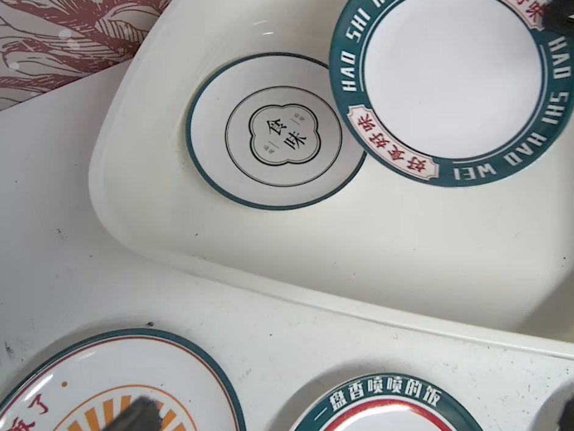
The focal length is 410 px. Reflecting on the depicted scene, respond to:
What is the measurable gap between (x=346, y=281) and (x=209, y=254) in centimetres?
12.2

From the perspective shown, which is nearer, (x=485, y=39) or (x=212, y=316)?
(x=485, y=39)

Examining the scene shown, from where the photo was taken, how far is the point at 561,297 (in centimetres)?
35.5

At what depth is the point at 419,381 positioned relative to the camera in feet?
1.05

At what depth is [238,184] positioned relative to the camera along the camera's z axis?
1.313 ft

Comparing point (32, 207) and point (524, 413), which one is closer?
point (524, 413)

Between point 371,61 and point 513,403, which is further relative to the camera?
point 513,403

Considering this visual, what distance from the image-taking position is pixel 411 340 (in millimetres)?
349

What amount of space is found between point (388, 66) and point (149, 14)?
0.30 metres

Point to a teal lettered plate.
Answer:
[453, 69]

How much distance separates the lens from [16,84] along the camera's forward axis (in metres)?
0.46

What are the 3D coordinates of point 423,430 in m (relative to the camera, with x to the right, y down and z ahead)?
(0.107, 0.154, 0.316)

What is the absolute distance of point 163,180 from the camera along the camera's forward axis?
1.311 ft

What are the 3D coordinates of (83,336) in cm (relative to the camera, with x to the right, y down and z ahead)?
(-15.3, 8.6, 36.2)

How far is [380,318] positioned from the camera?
10.54 inches

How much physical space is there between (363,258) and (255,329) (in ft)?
0.36

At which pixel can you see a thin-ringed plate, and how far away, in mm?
[276,133], 422 mm

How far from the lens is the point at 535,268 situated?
0.37 meters

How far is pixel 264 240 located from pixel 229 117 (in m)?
0.12

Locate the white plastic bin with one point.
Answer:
[407, 260]
